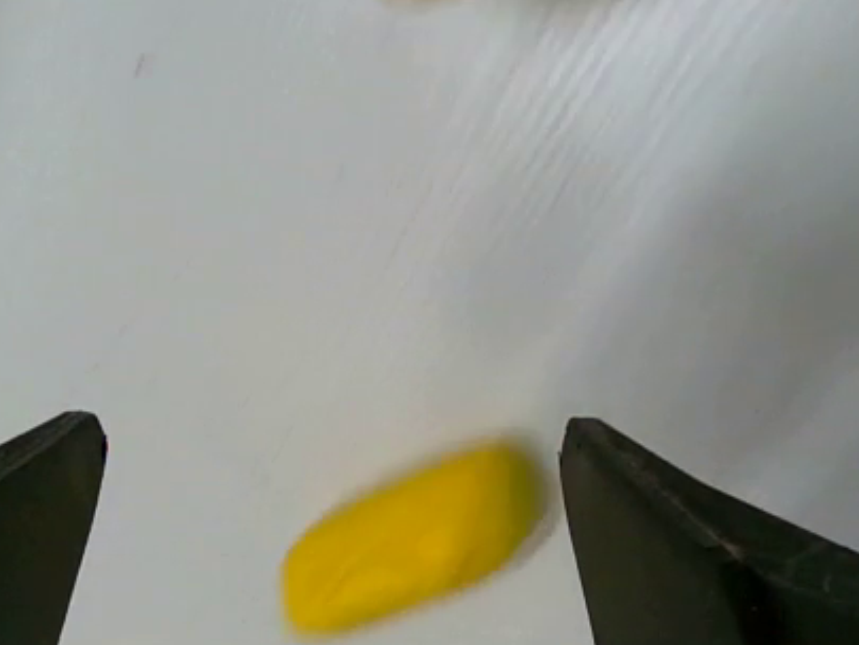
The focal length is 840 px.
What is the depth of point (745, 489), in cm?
26.3
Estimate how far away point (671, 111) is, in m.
0.239
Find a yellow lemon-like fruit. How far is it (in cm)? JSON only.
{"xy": [423, 535], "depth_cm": 29.1}
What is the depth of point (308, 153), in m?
0.314
